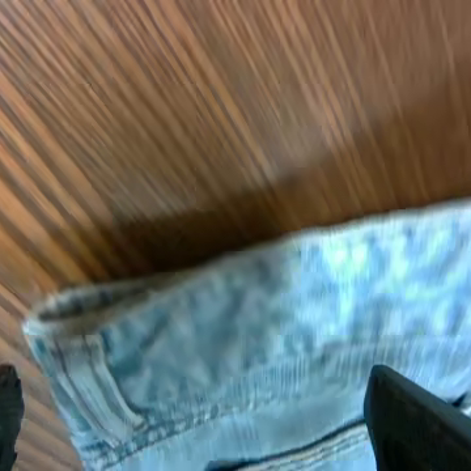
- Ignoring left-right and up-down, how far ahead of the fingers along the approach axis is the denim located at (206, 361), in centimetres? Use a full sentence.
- Only counting the approach direction, the denim located at (206, 361) is forward of the fingertip plane by 1.8 centimetres.
